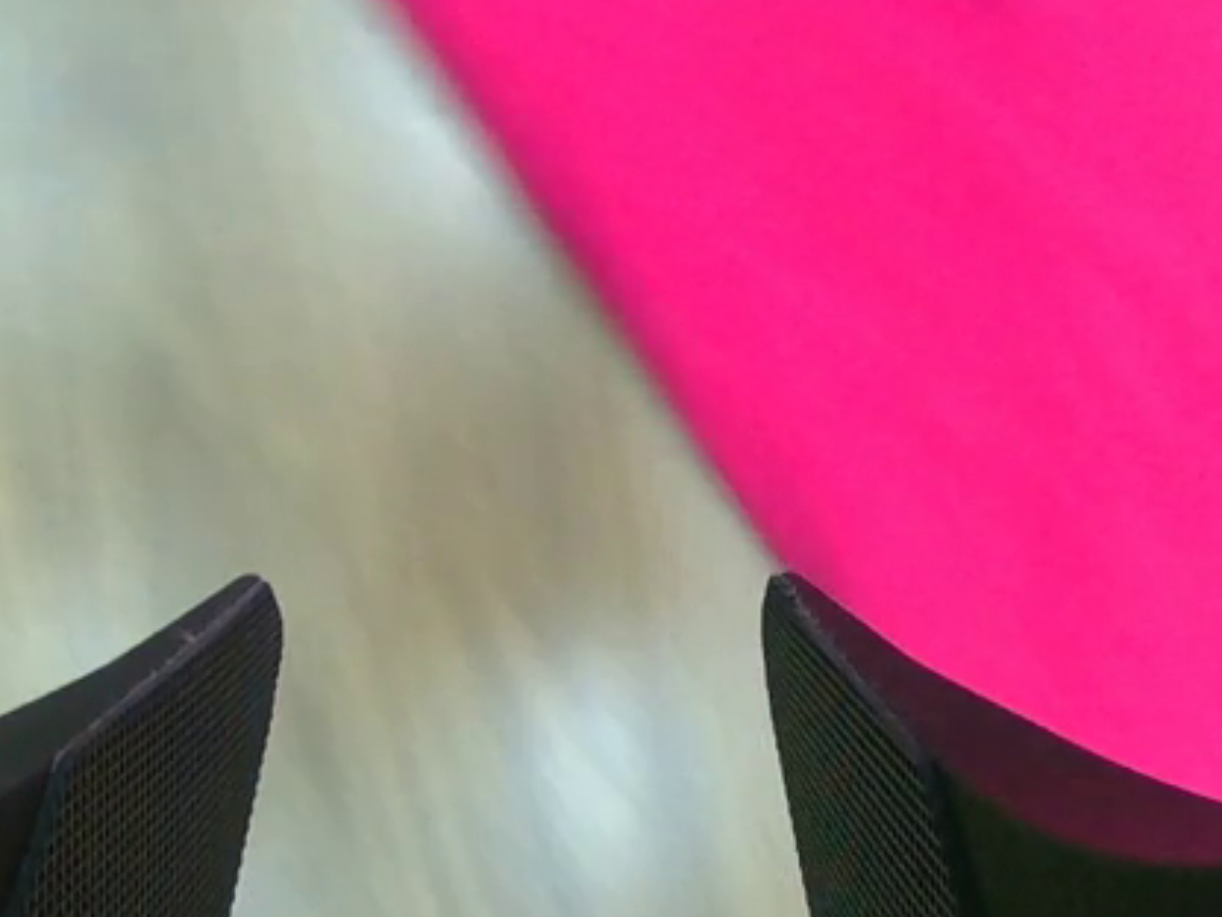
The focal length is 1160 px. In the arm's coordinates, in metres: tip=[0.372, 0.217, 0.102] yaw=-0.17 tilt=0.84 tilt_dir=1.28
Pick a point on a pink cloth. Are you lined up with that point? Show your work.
Pink cloth: at (994, 107)
Spot straight below the gripper: (473, 533)
Gap right in the picture ≈ 0.105 m
Gap up in the picture ≈ 0.085 m
Picture right, in the arm's axes = (cos(yaw), sin(yaw)) = (cos(-0.17), sin(-0.17)) = (0.986, -0.169)
Picture up, in the arm's axes = (-sin(yaw), cos(yaw)) = (0.169, 0.986)
Move = gap right × picture right + gap up × picture up = 0.105 × (0.986, -0.169) + 0.085 × (0.169, 0.986) = (0.118, 0.066) m
Target = tip + move = (0.372, 0.217) + (0.118, 0.066) = (0.490, 0.283) m
Distance to move = √(0.118² + 0.066²) = 0.135 m
Lined up (within 0.02 m)? 0.135 ≥ 0.02, so no
